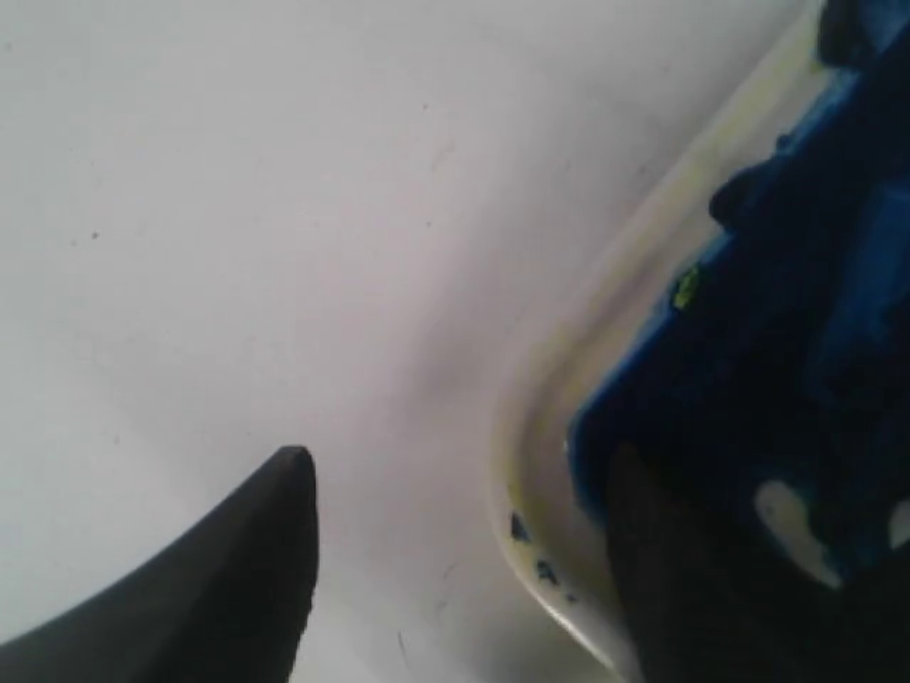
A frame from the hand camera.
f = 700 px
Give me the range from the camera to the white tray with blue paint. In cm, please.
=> 12.4 cm
